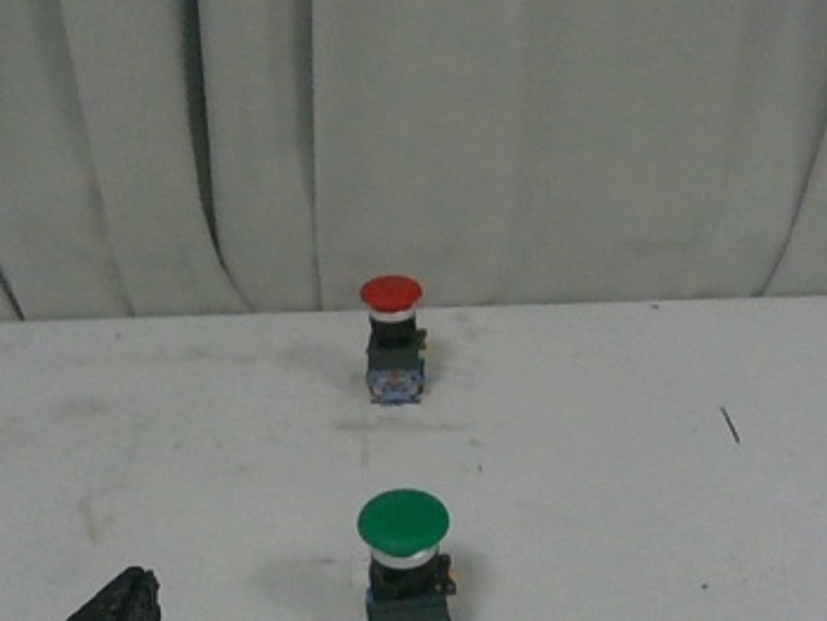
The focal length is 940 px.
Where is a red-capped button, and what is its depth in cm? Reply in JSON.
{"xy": [393, 291], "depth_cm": 57.4}
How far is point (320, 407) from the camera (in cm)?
60.4
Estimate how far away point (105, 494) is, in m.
0.53
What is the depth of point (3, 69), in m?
0.59
